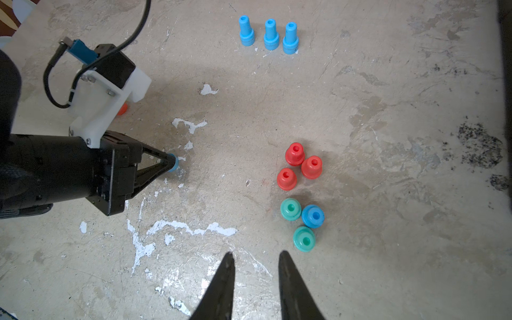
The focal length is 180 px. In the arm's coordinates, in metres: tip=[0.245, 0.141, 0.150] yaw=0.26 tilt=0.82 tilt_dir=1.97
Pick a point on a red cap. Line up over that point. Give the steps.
Red cap: pixel (312, 166)
Going straight down, the gripper lands at: (271, 243)
Offset right in the image ≈ 0.051 m
Offset up in the image ≈ 0.080 m
Image right, in the arm's axes = (cos(yaw), sin(yaw)) = (cos(0.26), sin(0.26)) = (0.966, 0.257)
Image up, in the arm's axes = (-sin(yaw), cos(yaw)) = (-0.257, 0.966)
Move = offset right × image right + offset up × image up = 0.051 × (0.966, 0.257) + 0.080 × (-0.257, 0.966) = (0.029, 0.090) m
Goal = tip + move = (0.245, 0.141) + (0.029, 0.090) = (0.274, 0.231) m
Distance to move = √(0.029² + 0.090²) = 0.095 m
Lined up to begin with (within 0.02 m)? 0.095 ≥ 0.02, so no
